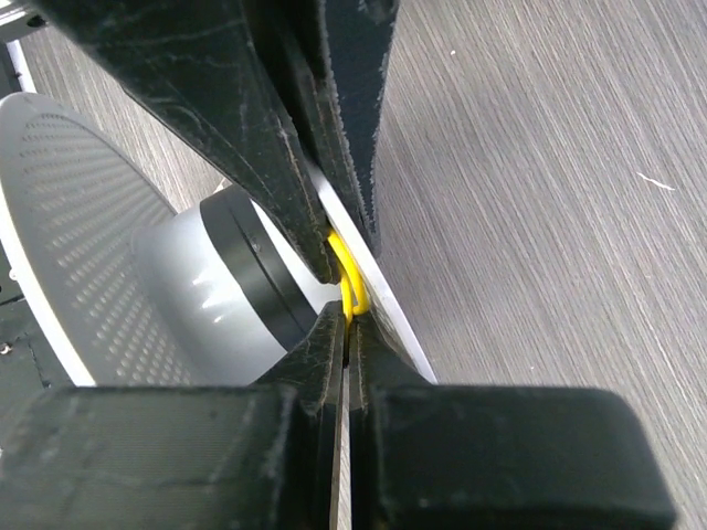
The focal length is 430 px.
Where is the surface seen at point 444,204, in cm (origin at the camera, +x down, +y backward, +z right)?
(-4.0, -28.9, 6.0)

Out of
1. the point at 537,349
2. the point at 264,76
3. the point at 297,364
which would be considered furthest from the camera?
the point at 537,349

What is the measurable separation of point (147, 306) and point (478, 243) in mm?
211

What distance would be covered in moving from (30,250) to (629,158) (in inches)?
12.69

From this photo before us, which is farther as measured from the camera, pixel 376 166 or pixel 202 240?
pixel 376 166

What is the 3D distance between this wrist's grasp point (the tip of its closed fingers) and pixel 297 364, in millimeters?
58

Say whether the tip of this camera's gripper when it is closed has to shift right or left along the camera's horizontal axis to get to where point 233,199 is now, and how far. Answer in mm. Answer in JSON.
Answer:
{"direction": "left", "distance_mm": 42}

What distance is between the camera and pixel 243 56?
6.0cm

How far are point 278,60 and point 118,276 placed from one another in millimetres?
93

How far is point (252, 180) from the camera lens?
8.2cm

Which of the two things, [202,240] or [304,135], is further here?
[202,240]

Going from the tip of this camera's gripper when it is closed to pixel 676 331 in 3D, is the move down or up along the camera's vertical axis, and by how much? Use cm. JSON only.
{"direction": "down", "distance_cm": 2.5}

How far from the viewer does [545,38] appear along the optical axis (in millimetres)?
291

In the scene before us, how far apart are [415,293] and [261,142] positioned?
0.728 feet

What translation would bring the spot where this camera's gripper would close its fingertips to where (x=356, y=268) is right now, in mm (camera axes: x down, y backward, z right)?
(-17, 39, 3)

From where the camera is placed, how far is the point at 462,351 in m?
0.282

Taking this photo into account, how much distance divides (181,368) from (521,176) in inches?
9.49

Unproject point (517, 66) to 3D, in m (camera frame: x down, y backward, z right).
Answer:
(-0.134, -0.291, 0.110)

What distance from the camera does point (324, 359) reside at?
0.095 metres

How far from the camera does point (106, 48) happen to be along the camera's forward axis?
0.162 ft

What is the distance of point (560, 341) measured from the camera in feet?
0.914

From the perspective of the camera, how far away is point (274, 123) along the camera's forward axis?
0.074 m

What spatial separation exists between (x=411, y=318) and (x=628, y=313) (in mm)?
140

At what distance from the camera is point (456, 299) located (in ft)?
0.933

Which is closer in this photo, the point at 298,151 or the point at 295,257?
the point at 298,151

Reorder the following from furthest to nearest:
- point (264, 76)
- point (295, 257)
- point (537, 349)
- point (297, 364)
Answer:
point (537, 349), point (295, 257), point (297, 364), point (264, 76)

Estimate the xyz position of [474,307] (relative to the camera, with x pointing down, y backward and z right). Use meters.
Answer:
(0.028, -0.283, 0.078)
